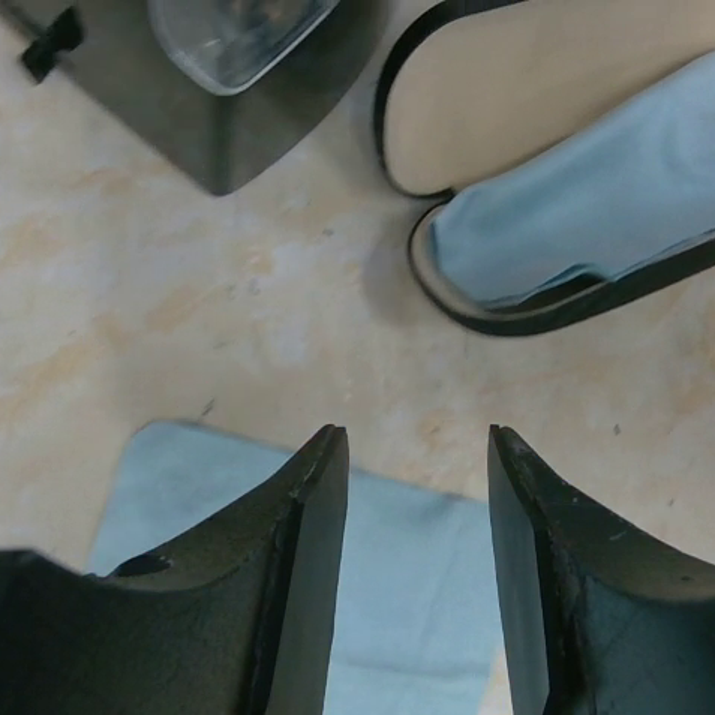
Centering the tool tip on the light blue cloth near x=678, y=168 calls for a sideways translation of 8 centimetres right.
Relative to my fingers, the black case near x=606, y=44 is on my right.
